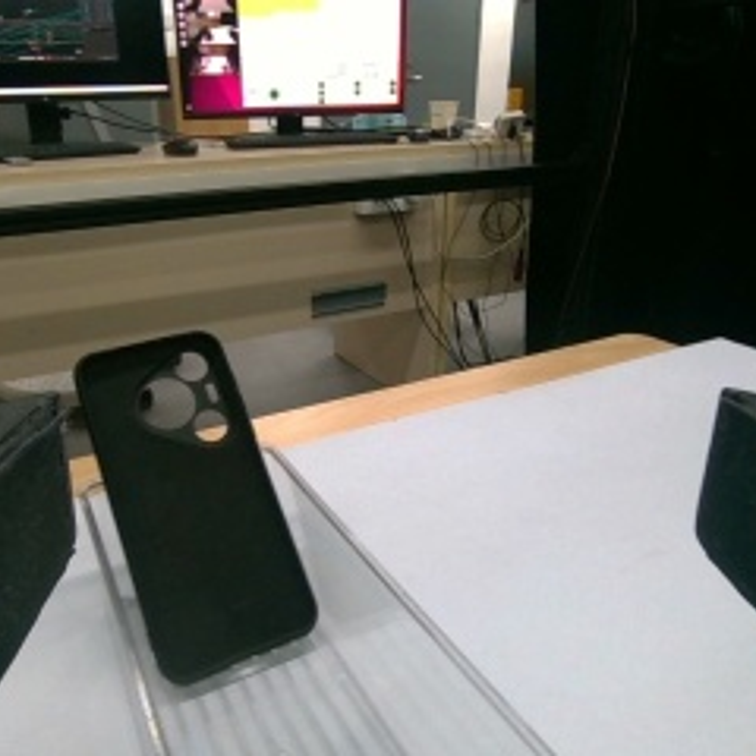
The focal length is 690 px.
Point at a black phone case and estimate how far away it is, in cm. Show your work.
Location: (228, 603)
Edge pixels: (140, 345), (244, 655)
Span in the image = sqrt((244 - 140)^2 + (655 - 345)^2) = 327 px
Physical span ≈ 16.4 cm
Depth = focal length * physical span / span in the image = 690 * 16.4 / 327 = 34.6 cm
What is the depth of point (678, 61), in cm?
142.5
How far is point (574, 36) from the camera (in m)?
1.40
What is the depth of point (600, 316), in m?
1.61
